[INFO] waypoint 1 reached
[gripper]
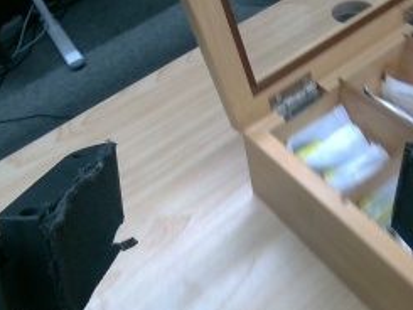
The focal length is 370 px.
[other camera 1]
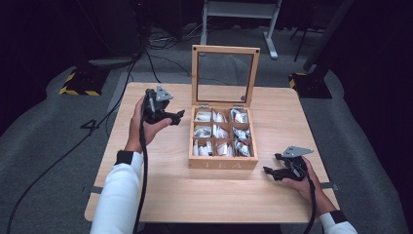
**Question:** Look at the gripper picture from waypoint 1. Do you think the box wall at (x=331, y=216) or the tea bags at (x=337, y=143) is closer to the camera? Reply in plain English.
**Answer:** It looks like the box wall is nearer.

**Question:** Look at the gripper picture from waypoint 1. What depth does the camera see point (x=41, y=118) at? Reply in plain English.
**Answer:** That's 146.9 cm.

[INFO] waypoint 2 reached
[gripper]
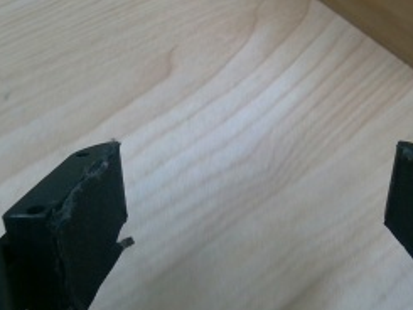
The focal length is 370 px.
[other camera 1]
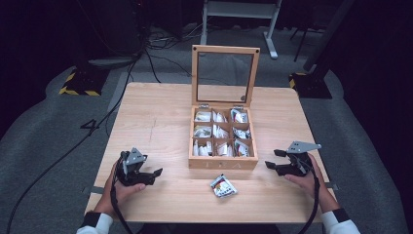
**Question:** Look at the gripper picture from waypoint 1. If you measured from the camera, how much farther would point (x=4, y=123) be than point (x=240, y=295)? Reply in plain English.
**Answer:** Point (x=4, y=123) sits 124.4 cm further back.

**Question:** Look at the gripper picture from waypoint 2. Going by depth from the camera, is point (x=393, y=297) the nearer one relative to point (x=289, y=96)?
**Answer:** Yes

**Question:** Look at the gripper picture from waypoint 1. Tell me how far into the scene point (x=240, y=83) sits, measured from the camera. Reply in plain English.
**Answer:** Estimated at 23.1 cm.

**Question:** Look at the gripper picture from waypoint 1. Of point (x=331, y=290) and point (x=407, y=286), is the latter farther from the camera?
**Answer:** No

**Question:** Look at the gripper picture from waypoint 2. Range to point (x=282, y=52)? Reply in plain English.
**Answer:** 17.3 cm from the camera.

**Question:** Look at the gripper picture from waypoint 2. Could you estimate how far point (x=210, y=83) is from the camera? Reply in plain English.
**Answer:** About 16.2 cm.

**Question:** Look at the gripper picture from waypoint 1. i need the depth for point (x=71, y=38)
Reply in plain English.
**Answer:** Estimated at 179.7 cm.

